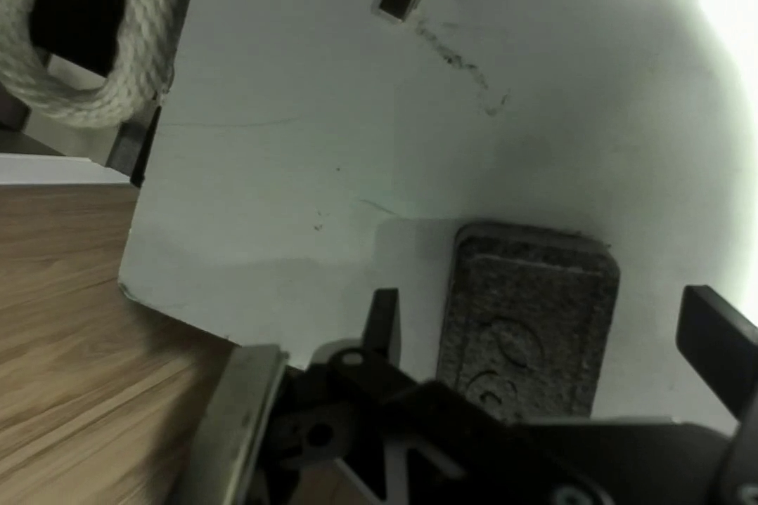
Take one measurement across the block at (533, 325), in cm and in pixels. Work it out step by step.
Real size ≈ 5.1 cm
Edges: (444, 312), (607, 337)
Apparent size = √((607 - 444)² + (337 - 312)²) = 165 px
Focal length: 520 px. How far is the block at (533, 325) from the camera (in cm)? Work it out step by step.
Depth = focal length × real size / apparent size = 520 × 5.1 / 165 = 16.1 cm
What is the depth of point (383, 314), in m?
0.13
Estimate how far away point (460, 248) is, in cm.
16.0
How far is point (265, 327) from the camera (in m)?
0.20
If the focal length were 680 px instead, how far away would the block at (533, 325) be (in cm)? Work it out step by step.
Depth = focal length × real size / apparent size = 680 × 5.1 / 165 = 21.0 cm
